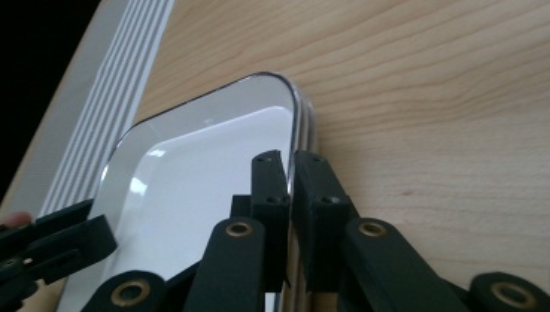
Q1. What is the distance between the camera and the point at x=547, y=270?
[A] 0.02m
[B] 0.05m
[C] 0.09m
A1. [C] 0.09m

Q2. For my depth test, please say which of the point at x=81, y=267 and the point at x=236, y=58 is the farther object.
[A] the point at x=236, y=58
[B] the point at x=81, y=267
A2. [A] the point at x=236, y=58

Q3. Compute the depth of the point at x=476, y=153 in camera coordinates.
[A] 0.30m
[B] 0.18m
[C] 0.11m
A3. [C] 0.11m

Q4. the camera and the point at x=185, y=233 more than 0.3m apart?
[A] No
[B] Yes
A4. [A] No

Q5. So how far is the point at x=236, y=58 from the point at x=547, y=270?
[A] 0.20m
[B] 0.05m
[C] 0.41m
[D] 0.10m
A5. [A] 0.20m

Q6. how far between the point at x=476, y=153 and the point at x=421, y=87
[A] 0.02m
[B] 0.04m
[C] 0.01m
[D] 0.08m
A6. [B] 0.04m

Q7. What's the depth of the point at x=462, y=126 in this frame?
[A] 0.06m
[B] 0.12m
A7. [B] 0.12m

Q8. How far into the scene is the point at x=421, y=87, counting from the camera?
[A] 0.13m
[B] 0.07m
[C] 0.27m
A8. [A] 0.13m

